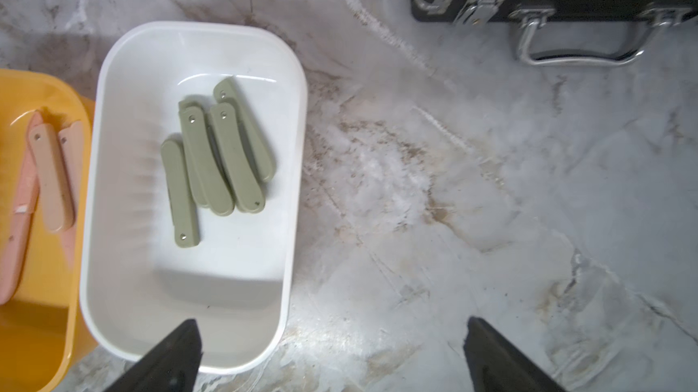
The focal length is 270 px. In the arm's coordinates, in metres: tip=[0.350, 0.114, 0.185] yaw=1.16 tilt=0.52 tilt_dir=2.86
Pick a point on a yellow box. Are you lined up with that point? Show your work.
Yellow box: at (18, 344)
Spot straight below the gripper: (349, 244)
Error right in the image ≈ -0.310 m
Error up in the image ≈ -0.088 m
Image right, in the arm's axes = (cos(yaw), sin(yaw)) = (cos(1.16), sin(1.16)) = (0.399, 0.917)
Image up, in the arm's axes = (-sin(yaw), cos(yaw)) = (-0.917, 0.399)
Move = error right × image right + error up × image up = -0.310 × (0.399, 0.917) + (-0.088) × (-0.917, 0.399) = (-0.043, -0.319) m
Target = tip + move = (0.350, 0.114) + (-0.043, -0.319) = (0.307, -0.205) m
Distance to move = √((-0.043)² + (-0.319)²) = 0.322 m
Lined up (within 0.02 m)? 0.322 ≥ 0.02, so no
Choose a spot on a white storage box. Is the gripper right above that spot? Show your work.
White storage box: at (149, 283)
Spot straight below the gripper: (349, 244)
Error right in the image ≈ -0.193 m
Error up in the image ≈ -0.037 m
Image right, in the arm's axes = (cos(yaw), sin(yaw)) = (cos(1.16), sin(1.16)) = (0.399, 0.917)
Image up, in the arm's axes = (-sin(yaw), cos(yaw)) = (-0.917, 0.399)
Move = error right × image right + error up × image up = -0.193 × (0.399, 0.917) + (-0.037) × (-0.917, 0.399) = (-0.043, -0.192) m
Target = tip + move = (0.350, 0.114) + (-0.043, -0.192) = (0.307, -0.078) m
Distance to move = √((-0.043)² + (-0.192)²) = 0.197 m
Lined up (within 0.02 m)? 0.197 ≥ 0.02, so no
